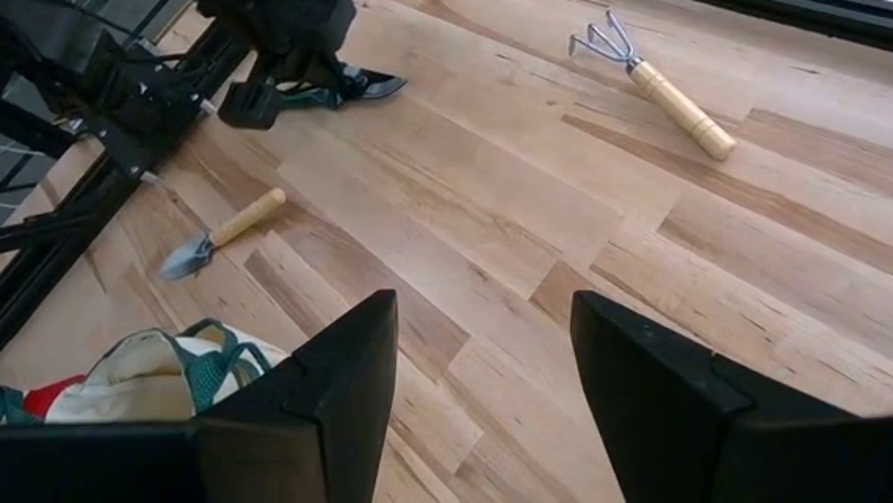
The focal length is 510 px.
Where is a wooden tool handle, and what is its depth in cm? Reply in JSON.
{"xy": [705, 132], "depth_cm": 34.5}
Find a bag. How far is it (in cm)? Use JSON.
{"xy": [162, 376], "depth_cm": 34.6}
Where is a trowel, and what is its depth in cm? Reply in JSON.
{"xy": [193, 254], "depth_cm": 50.6}
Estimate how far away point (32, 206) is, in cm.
67.9
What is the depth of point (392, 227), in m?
0.435
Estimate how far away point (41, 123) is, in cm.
134.4
